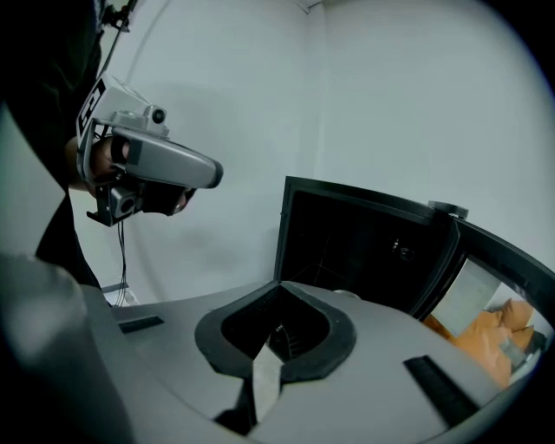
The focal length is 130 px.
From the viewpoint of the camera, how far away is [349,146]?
65.3 centimetres

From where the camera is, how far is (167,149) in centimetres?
6.6

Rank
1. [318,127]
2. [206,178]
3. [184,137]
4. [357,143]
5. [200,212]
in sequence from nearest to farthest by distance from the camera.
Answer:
[206,178] < [184,137] < [200,212] < [357,143] < [318,127]

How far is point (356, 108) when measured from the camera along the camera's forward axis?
563 mm

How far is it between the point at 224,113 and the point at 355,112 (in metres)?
0.715

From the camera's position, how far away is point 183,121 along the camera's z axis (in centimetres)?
35.7

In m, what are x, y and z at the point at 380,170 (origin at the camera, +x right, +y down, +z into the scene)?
(0.546, -0.262, 0.575)

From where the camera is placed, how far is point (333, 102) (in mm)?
634

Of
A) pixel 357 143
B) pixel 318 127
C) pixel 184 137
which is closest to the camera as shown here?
pixel 184 137

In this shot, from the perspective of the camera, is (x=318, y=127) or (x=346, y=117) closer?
(x=346, y=117)

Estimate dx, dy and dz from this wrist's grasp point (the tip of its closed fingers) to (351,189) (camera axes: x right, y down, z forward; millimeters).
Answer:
(159, -115, 142)

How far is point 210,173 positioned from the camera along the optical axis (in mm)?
93

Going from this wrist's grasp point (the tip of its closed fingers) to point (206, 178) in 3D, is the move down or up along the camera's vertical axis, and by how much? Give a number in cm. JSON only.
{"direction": "up", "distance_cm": 8.5}

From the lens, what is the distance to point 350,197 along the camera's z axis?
249mm

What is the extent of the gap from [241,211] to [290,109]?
68.0 cm

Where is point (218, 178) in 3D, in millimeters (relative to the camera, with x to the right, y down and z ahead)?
(-51, -35, 102)

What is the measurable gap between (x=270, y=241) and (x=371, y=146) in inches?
33.32

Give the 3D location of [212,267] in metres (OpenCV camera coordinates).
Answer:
(-0.346, 0.255, 0.627)

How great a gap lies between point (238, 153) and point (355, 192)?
52.6 cm

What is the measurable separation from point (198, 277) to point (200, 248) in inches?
6.53

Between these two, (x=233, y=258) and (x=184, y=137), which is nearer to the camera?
(x=184, y=137)

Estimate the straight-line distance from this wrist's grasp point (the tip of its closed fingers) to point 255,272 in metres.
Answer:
0.836

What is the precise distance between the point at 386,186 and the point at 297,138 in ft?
1.988

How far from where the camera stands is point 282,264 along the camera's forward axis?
0.428 meters

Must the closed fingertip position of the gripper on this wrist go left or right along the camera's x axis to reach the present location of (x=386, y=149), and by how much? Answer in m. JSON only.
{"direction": "right", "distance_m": 0.577}

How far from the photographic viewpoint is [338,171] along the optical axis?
28.67 inches

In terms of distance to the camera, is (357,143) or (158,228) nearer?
(158,228)
